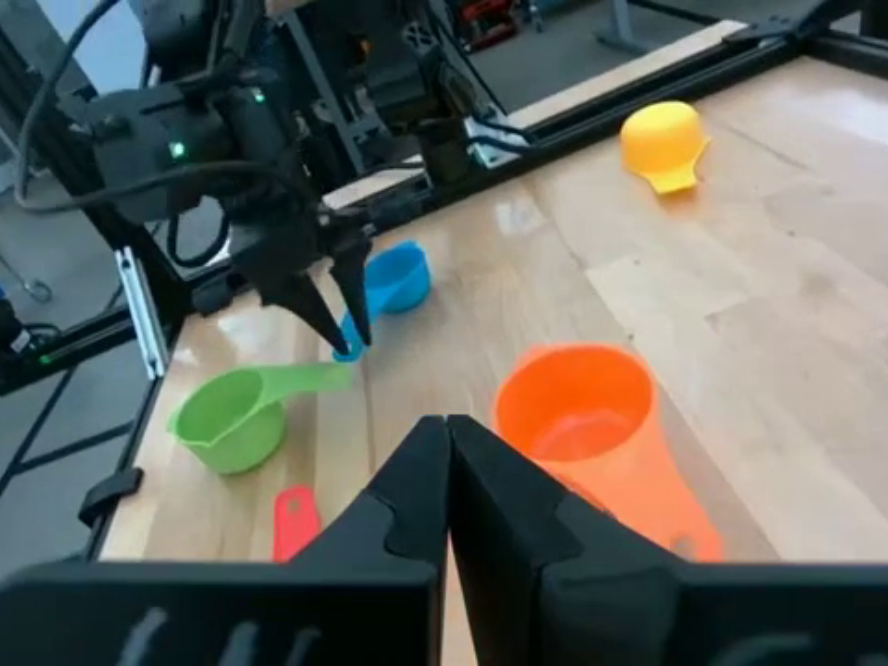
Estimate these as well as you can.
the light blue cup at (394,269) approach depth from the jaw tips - 43.2 cm.
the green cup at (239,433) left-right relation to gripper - Left.
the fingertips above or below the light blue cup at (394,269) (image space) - Below.
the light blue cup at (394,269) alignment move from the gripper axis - Left 0.1 cm, down 7.7 cm.
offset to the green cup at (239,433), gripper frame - Left 11.3 cm, down 15.8 cm, forward 27.9 cm.
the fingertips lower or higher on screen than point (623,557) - Higher.
